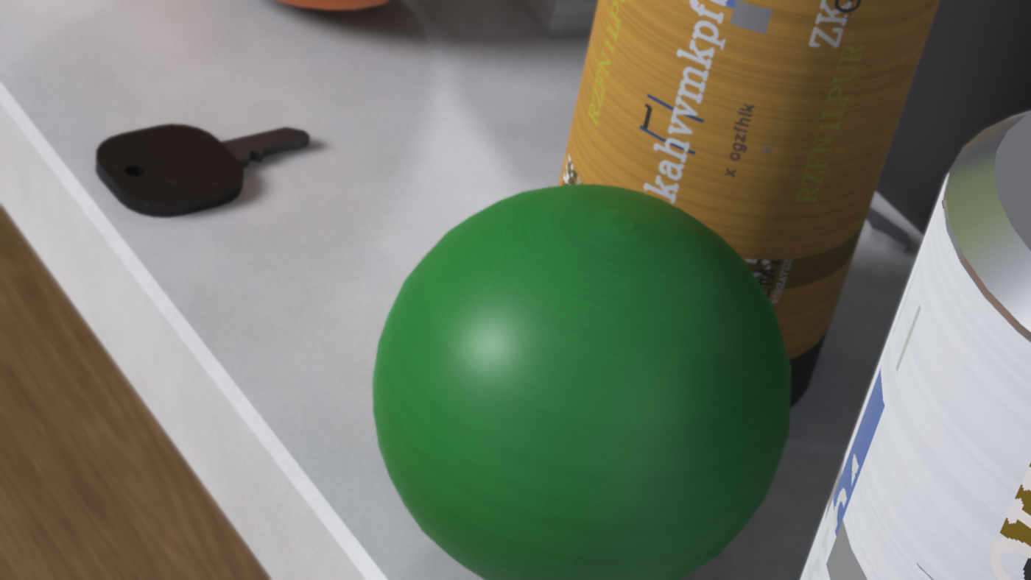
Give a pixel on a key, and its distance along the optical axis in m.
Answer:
(183, 166), 0.388 m

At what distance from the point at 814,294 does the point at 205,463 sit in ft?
0.387

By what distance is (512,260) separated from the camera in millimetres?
279

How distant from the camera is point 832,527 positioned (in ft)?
0.750

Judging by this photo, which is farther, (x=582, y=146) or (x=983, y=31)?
(x=983, y=31)

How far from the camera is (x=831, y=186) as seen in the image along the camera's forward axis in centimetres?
32.5

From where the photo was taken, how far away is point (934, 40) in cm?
40.7

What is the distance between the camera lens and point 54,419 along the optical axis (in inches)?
65.21

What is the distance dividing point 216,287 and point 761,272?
10.5cm

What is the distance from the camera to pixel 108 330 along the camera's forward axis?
38.3cm

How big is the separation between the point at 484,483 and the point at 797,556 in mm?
79

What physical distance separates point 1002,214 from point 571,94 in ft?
0.834

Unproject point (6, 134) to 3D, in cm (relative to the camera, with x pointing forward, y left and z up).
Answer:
(40.6, 10.9, 3.4)

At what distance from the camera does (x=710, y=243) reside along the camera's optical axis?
11.37 inches

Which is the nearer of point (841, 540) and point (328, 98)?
point (841, 540)

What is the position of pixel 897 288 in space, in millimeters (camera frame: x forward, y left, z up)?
(402, -81, 0)

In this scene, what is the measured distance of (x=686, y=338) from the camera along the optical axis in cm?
27.4

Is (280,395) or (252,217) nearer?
(280,395)
